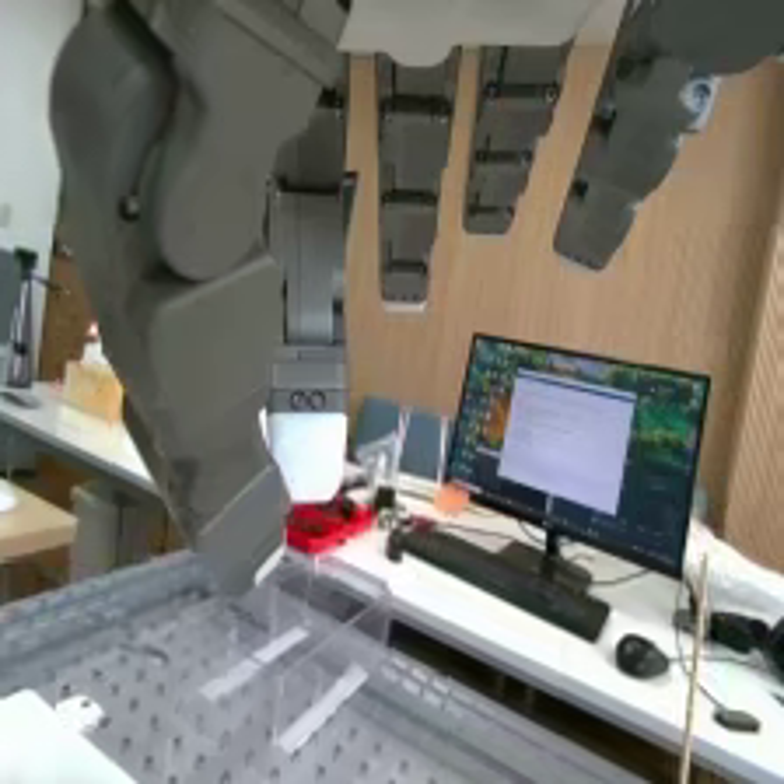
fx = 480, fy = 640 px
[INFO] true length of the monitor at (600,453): 52.2 centimeters.
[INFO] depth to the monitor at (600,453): 105.7 centimeters.
